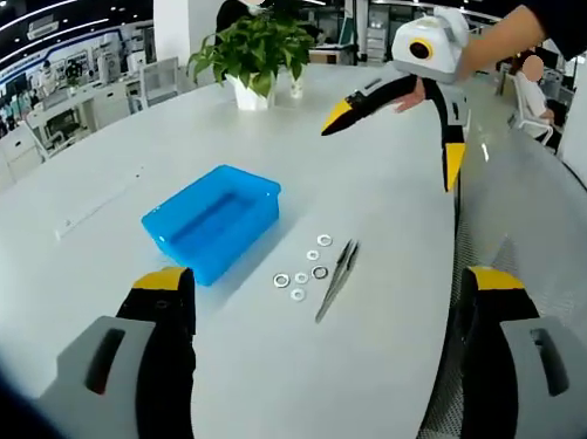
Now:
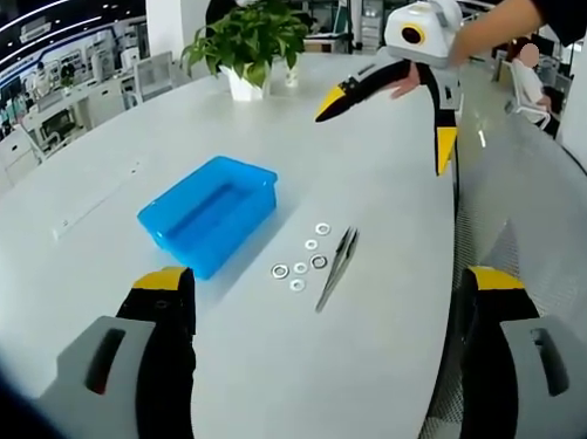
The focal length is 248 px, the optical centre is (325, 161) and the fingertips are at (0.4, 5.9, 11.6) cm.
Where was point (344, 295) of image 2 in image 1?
[345, 305]
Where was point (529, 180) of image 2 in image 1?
[529, 196]
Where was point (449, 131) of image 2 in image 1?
[457, 147]
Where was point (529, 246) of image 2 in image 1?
[528, 262]
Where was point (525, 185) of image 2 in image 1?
[526, 201]
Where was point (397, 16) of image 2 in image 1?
[406, 31]
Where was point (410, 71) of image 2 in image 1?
[416, 86]
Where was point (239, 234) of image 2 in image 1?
[242, 242]
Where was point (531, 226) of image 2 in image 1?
[530, 242]
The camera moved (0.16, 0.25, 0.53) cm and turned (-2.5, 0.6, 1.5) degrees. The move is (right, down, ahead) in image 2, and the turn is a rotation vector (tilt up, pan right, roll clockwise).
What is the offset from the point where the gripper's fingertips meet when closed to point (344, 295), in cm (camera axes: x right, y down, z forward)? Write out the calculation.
Match in image 1: (345, 305)
Lens distortion: too large to triangulate
Depth by eye ≈ 22.8 cm
Right of the camera ≈ 2.0 cm
Down from the camera ≈ 13.8 cm
From the fingertips = (right, down, depth) - fingertips = (2.0, 13.8, 22.8) - (0.4, 5.9, 11.6) = (1.6, 7.9, 11.2) cm
Between the fingers? no
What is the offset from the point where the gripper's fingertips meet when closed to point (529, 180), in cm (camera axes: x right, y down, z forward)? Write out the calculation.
Match in image 1: (529, 196)
Lens distortion: too large to triangulate
Depth by eye ≈ 22.4 cm
Right of the camera ≈ 24.6 cm
Down from the camera ≈ 2.4 cm
From the fingertips = (right, down, depth) - fingertips = (24.6, 2.4, 22.4) - (0.4, 5.9, 11.6) = (24.2, -3.5, 10.8) cm
Between the fingers? no
